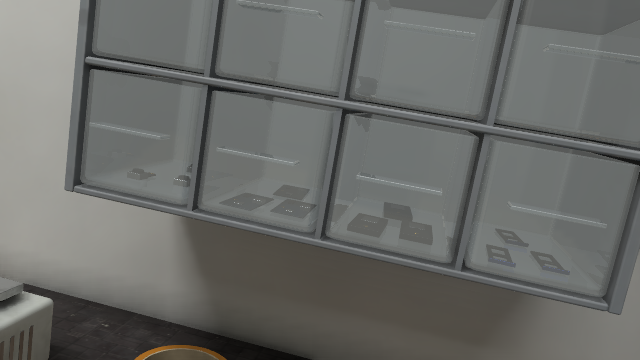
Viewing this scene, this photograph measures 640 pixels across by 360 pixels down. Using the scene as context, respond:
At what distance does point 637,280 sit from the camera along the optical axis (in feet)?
1.555

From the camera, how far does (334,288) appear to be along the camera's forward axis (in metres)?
0.534

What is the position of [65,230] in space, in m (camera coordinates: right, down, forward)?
(-0.289, 0.057, 0.591)

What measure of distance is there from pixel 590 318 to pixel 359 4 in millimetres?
366

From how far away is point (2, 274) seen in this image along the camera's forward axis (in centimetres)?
61.6

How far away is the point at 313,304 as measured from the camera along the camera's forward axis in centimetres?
54.1

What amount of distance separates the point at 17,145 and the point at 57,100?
7.5 centimetres

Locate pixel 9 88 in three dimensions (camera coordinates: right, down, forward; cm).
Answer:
(-34.7, -10.2, 58.1)

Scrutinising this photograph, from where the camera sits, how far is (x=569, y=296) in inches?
13.09

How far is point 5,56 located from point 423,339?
1.786 ft

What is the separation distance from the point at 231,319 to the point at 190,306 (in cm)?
4.9

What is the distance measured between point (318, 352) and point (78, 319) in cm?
25.5

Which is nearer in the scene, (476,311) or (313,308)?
(476,311)

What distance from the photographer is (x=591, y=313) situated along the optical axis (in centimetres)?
48.6

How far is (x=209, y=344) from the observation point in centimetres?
54.3

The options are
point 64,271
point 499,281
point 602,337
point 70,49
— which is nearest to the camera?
point 499,281

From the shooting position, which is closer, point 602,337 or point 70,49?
point 602,337

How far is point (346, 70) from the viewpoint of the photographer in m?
0.344

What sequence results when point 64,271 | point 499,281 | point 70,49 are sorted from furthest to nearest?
point 64,271 → point 70,49 → point 499,281

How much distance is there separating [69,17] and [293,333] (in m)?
0.412

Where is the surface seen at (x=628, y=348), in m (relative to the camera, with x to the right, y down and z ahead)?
(0.287, 0.157, 0.483)

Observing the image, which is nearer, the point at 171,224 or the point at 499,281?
the point at 499,281

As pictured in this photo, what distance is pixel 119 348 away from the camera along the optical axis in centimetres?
50.7
